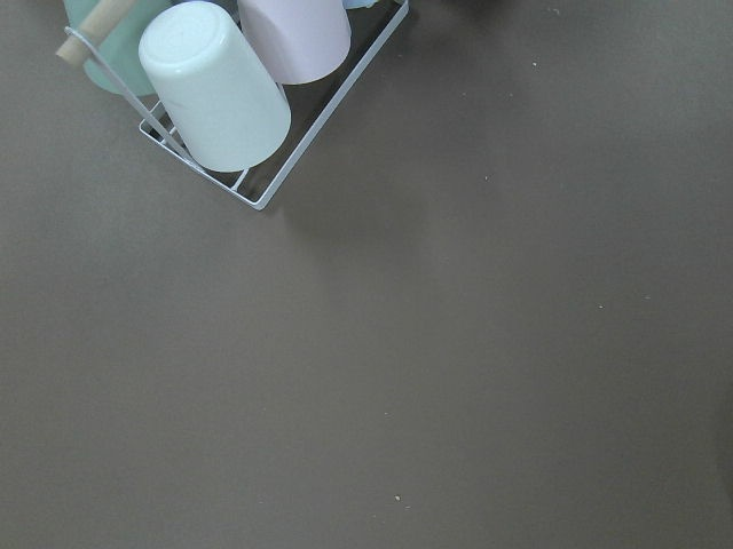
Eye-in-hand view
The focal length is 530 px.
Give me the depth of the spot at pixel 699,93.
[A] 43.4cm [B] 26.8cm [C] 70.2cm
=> A
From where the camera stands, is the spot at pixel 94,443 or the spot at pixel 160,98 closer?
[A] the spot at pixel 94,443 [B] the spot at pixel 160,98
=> B
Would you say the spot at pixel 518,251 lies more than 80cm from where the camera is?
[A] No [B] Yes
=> A
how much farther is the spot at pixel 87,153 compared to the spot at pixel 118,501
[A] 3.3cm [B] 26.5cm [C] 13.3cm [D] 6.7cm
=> D
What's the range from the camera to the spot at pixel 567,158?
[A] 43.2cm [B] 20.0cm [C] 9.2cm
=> A
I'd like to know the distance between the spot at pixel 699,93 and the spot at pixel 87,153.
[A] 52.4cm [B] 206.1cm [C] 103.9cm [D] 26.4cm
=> A
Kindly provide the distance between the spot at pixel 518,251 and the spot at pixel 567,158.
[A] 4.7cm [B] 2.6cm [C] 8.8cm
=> C
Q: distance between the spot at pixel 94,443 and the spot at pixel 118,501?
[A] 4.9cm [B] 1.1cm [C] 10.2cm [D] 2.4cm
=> A
